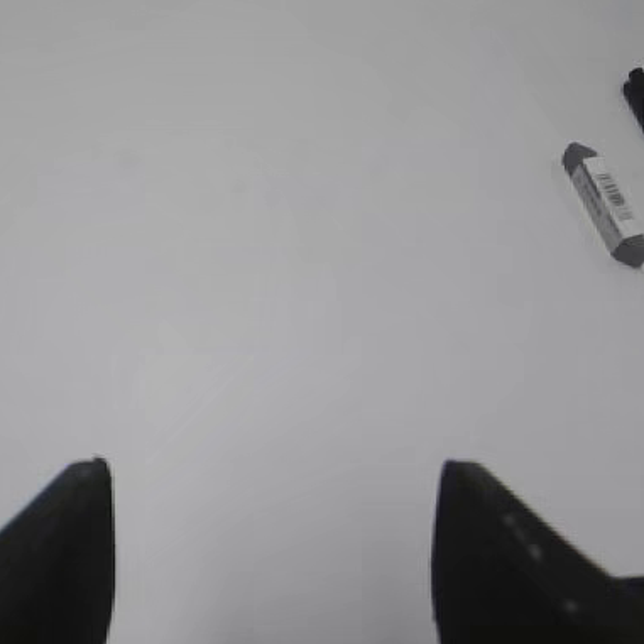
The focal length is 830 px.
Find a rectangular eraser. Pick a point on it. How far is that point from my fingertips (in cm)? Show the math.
Where the fingertips would meet: at (272, 543), depth ≈ 12.0 cm
Rectangular eraser: at (604, 201), depth ≈ 37.9 cm
Forward = object depth − fingertip depth = 37.9 − 12.0 = 25.9 cm
Right of the fingertips ≈ 15.6 cm
Down from the fingertips ≈ -7.9 cm
Distance = √(forward² + right² + down²) = √(25.9² + 15.6² + (-7.9)²) = 31.3 cm
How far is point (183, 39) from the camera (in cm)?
44.0
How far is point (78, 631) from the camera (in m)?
0.101
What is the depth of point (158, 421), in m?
0.343
